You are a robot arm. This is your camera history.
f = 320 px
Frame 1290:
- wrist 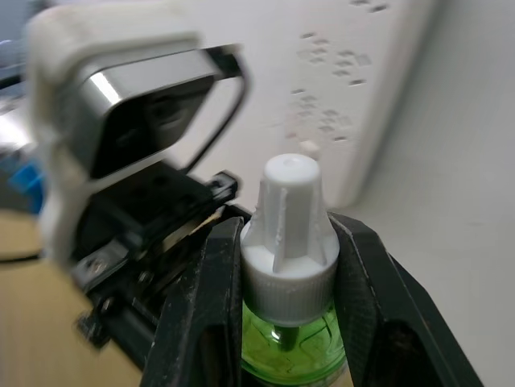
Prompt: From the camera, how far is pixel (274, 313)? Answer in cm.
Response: 8 centimetres

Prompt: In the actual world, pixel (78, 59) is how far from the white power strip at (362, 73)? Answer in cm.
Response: 18 centimetres

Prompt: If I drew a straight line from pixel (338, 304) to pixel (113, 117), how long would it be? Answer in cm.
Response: 7 centimetres

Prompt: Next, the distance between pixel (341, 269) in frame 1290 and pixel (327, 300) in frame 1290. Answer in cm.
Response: 1 centimetre

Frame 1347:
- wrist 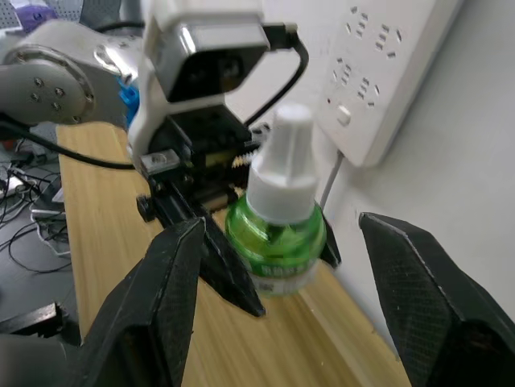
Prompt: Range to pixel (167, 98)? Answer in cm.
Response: 14 centimetres

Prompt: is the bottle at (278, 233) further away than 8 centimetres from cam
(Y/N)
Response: Y

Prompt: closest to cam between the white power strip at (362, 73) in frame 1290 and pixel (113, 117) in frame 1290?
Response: pixel (113, 117) in frame 1290

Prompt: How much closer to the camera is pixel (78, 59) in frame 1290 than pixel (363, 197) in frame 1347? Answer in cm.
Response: 27 centimetres

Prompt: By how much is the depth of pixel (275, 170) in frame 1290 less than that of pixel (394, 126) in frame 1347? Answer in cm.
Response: 18 centimetres

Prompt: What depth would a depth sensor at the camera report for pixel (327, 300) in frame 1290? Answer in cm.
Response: 8 centimetres

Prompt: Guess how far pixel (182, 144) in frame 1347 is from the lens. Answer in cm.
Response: 15 centimetres

